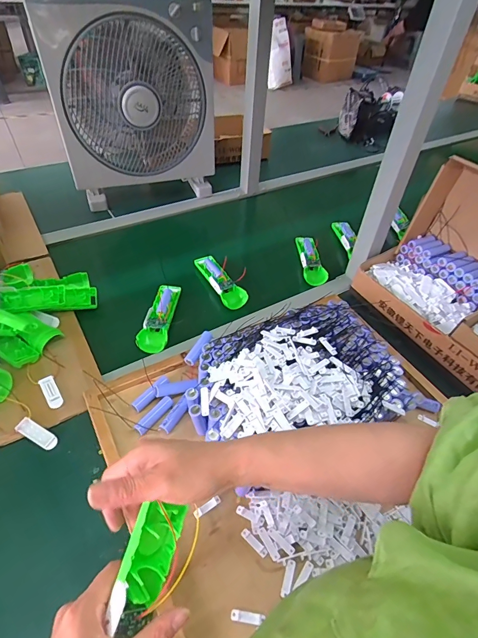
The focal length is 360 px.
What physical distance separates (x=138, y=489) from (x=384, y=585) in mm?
194

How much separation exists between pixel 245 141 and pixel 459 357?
755 millimetres

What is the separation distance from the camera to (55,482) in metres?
0.48

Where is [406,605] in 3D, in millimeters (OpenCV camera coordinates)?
(109, 186, 234)

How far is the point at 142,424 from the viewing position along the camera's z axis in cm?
51.5

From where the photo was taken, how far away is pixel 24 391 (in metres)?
0.54

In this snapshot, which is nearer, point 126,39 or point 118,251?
point 126,39

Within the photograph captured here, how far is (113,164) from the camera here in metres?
0.91

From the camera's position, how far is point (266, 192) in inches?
42.87

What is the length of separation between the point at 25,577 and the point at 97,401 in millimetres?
213

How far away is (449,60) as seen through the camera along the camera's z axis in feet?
1.86

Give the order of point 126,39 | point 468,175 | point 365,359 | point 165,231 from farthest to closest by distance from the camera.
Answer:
point 165,231
point 126,39
point 468,175
point 365,359

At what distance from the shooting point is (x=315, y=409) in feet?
1.56

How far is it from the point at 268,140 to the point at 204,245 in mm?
464

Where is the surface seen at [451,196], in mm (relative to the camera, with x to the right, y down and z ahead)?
(434, -251, 734)

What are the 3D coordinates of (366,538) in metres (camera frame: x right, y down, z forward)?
(0.160, 0.275, 0.449)

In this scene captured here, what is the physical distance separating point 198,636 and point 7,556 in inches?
9.49

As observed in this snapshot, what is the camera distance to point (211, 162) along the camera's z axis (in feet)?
3.25

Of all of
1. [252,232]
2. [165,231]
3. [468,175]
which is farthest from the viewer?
[252,232]

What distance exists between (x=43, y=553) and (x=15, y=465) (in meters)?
0.12

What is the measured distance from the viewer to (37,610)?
40.0 centimetres

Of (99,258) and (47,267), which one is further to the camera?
(99,258)

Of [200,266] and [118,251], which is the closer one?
[200,266]
